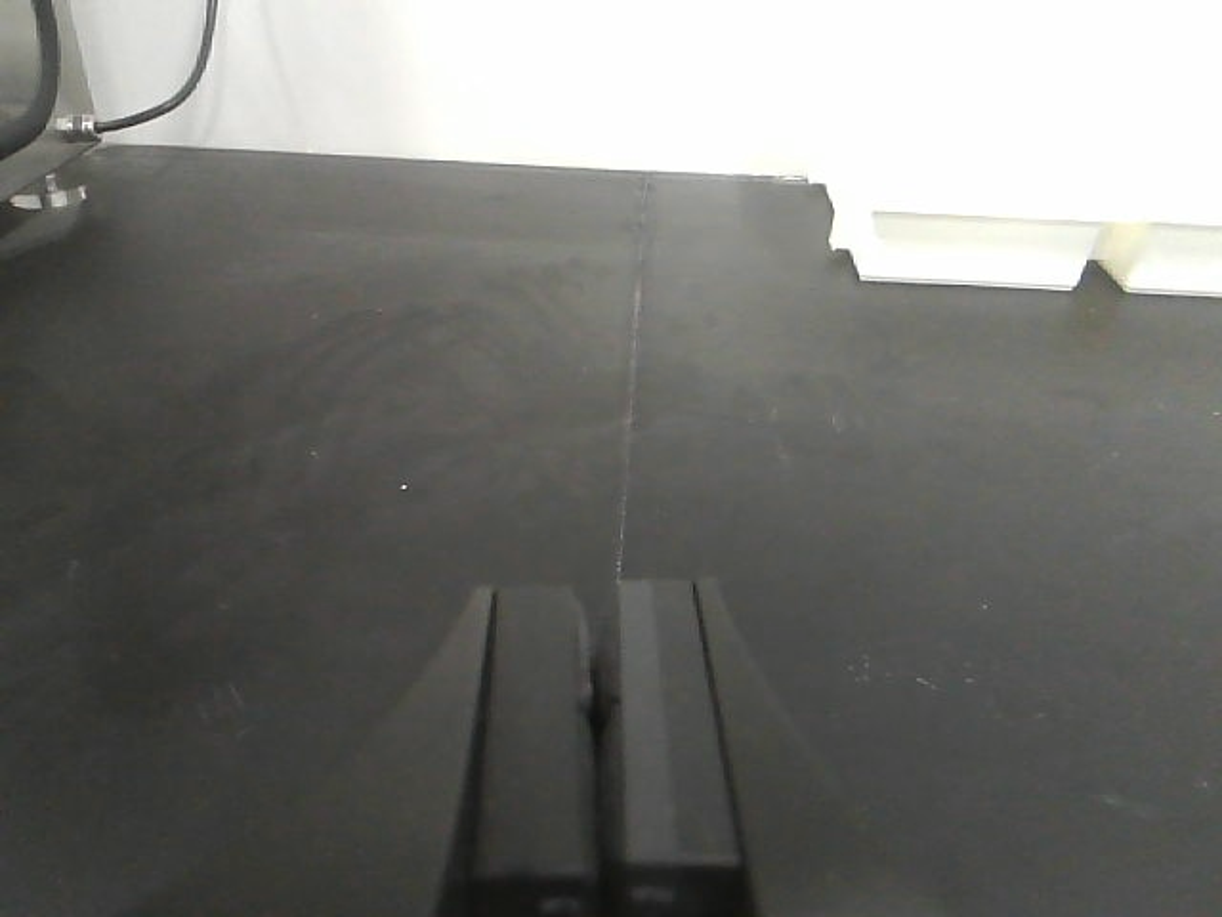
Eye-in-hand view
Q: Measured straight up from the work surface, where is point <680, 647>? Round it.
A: 7 in.
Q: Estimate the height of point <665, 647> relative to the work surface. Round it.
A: 7 in.
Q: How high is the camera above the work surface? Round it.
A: 9 in.
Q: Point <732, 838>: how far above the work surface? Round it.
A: 7 in.
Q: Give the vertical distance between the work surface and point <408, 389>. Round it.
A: 0 in.
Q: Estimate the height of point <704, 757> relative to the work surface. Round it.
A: 7 in.
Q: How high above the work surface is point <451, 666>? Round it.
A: 7 in.
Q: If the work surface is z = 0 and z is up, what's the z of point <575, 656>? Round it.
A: 7 in.
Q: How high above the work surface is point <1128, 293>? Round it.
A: 0 in.
